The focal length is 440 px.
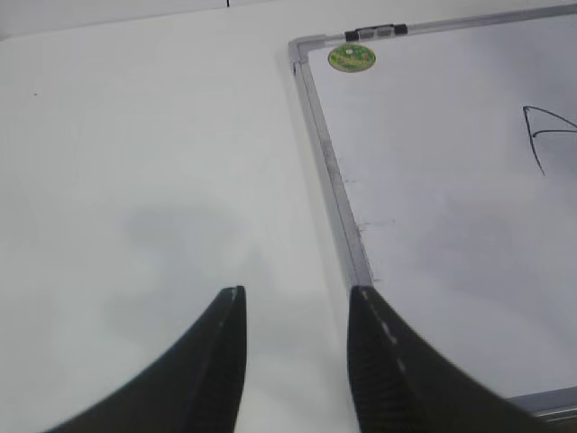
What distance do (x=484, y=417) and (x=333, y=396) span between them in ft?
0.869

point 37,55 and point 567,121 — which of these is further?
point 37,55

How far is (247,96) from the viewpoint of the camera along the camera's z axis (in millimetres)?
524

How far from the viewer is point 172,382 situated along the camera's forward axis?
74mm

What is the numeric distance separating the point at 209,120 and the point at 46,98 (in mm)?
200

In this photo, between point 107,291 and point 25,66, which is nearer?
point 107,291

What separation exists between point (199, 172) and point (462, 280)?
26.2 cm

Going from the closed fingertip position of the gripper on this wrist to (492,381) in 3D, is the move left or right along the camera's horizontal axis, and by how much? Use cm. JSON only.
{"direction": "right", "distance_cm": 13.9}

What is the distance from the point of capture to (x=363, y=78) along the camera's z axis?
20.79 inches

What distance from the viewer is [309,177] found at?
1.446ft

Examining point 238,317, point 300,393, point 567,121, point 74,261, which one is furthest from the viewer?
point 567,121

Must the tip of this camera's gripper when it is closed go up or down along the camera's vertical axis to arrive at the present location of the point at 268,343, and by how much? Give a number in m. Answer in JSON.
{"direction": "down", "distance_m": 0.070}

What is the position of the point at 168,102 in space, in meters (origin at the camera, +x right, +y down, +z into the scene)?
(-0.140, -0.116, 0.519)

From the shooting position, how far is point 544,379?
0.311m

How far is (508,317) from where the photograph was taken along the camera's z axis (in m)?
0.339

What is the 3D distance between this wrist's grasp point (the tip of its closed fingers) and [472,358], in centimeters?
24.9

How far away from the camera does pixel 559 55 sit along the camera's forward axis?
543 mm

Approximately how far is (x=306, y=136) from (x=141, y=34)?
305mm

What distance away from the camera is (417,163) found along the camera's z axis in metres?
0.441

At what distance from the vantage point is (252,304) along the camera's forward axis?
1.155 feet

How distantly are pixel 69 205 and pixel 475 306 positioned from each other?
36.6 cm

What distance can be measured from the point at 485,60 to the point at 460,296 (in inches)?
12.86

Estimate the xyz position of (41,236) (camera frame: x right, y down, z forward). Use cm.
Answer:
(-21.8, 3.1, 39.6)

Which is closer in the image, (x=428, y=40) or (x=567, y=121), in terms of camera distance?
(x=567, y=121)

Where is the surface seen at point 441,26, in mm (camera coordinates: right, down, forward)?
(204, -233, 596)

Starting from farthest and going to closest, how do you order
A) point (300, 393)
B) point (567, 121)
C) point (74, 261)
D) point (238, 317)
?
point (567, 121), point (74, 261), point (300, 393), point (238, 317)

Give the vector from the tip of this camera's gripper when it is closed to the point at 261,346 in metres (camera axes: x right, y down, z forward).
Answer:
(-0.022, 0.072, 0.210)
